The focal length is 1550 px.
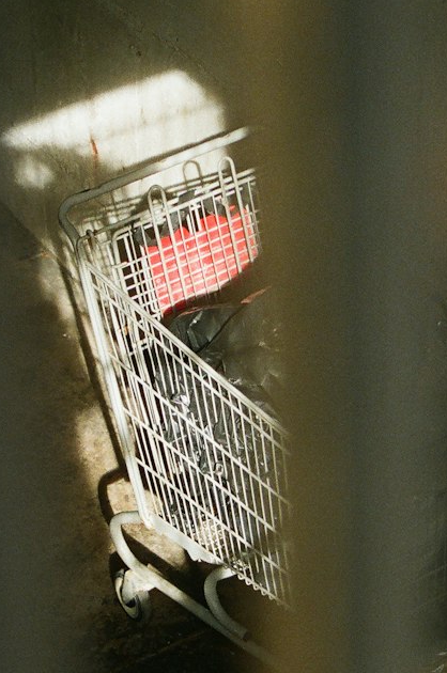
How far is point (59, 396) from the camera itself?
12.8 ft

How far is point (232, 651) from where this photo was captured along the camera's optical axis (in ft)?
10.7

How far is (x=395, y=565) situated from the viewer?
0.57 m

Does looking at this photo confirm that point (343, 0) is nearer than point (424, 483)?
Yes

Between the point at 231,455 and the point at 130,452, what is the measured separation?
44 cm

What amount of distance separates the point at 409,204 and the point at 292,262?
0.15 feet

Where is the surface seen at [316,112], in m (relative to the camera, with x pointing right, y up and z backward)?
(0.03, 0.07, -0.46)

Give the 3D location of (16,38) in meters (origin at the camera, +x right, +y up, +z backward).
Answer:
(-0.43, 0.62, -3.23)

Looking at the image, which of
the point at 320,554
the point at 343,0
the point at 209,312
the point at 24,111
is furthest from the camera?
the point at 24,111

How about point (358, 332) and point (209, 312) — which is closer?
point (358, 332)

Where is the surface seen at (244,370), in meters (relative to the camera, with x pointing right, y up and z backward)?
(0.04, -0.06, -2.94)

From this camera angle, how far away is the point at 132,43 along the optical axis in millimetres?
3750

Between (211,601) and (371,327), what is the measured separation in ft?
8.81

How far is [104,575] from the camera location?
3446 millimetres

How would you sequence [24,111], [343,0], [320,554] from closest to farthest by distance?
[343,0], [320,554], [24,111]

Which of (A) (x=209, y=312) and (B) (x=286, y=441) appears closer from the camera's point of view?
(B) (x=286, y=441)

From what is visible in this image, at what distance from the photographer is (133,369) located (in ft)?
10.3

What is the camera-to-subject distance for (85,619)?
10.9 feet

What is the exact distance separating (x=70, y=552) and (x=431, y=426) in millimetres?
2958

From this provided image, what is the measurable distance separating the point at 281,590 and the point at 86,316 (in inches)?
49.0

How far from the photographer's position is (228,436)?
2.96 m

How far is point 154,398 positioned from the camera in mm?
3072

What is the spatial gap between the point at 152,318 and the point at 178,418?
0.25 m
